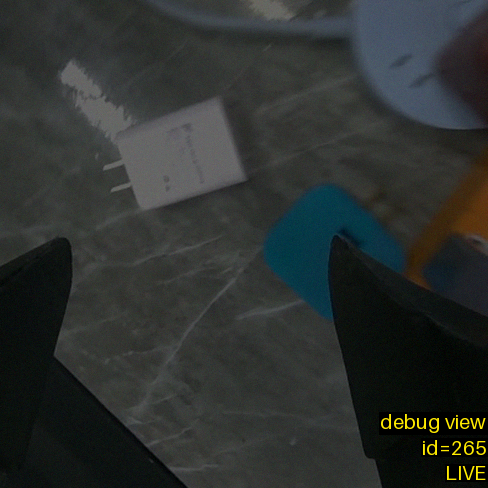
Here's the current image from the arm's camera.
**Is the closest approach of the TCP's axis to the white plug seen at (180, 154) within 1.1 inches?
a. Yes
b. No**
b.

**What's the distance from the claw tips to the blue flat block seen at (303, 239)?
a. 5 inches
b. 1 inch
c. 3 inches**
a.

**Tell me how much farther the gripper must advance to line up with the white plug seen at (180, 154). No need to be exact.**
4 inches

